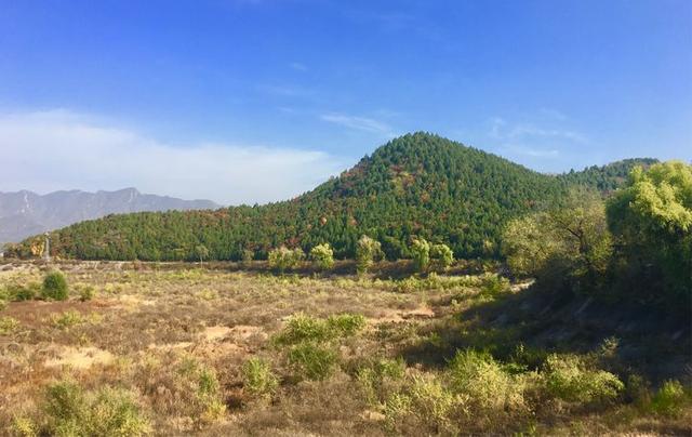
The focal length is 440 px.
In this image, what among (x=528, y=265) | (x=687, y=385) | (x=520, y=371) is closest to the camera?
(x=687, y=385)

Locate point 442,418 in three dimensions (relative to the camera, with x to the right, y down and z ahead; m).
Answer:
(2.22, 4.58, 10.02)

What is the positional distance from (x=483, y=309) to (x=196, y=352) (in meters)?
18.4

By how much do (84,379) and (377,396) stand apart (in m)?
10.6

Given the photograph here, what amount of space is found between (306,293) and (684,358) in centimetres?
3511

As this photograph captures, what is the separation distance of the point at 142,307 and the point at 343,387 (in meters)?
24.7

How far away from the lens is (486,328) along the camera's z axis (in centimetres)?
2356

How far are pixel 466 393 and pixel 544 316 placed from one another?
14.3 m

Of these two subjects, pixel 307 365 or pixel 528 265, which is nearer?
pixel 307 365

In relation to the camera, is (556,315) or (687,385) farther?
(556,315)

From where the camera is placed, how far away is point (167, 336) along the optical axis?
2372cm

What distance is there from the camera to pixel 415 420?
1021 centimetres

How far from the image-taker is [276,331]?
25.4 m

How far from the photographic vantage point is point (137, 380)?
49.9 feet

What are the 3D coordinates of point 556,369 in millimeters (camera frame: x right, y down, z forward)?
(6198, 4446, 12859)

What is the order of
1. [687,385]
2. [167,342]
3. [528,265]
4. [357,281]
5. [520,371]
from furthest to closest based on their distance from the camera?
[357,281] > [528,265] > [167,342] > [520,371] > [687,385]

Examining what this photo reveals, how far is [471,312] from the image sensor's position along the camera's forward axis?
29.5m

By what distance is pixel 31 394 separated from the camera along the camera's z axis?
46.6ft

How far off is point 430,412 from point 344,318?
13387 millimetres

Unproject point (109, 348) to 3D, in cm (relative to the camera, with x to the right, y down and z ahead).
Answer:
(-1145, 631, 2114)

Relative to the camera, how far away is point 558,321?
21109mm

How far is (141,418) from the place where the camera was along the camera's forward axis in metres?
10.8

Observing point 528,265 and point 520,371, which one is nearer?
point 520,371
